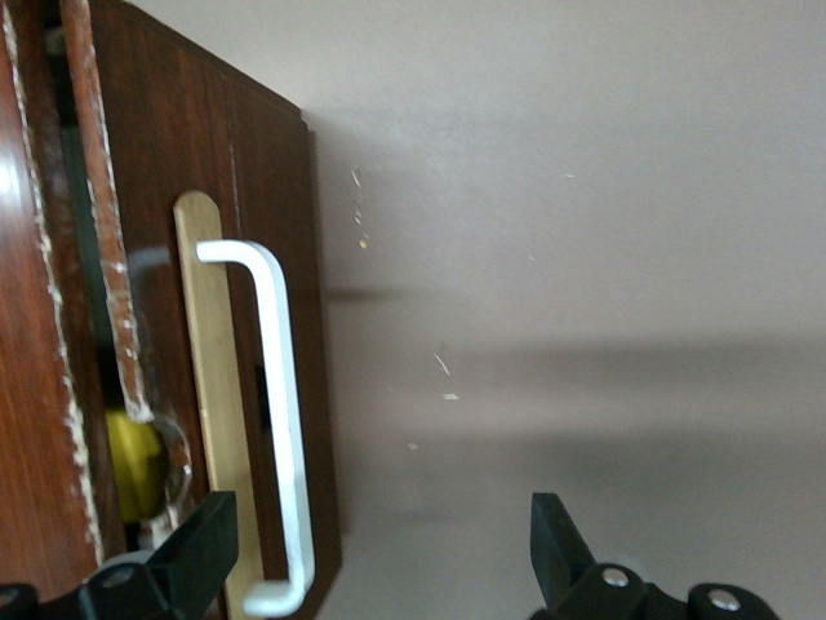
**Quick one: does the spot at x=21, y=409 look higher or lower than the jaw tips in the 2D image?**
The spot at x=21, y=409 is higher in the 2D image.

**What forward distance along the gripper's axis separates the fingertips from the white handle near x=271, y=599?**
Around 45 mm to go.

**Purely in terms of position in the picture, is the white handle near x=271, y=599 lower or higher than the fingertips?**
In the picture, the white handle near x=271, y=599 appears lower than the fingertips.

